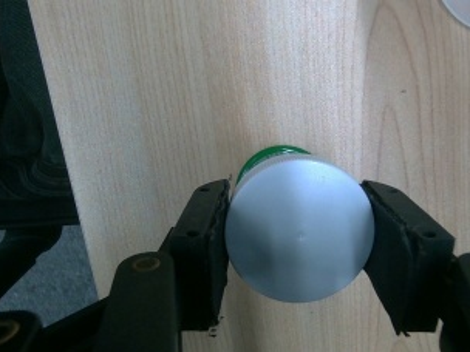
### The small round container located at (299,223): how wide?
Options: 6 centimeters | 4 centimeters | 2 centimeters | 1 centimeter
4 centimeters

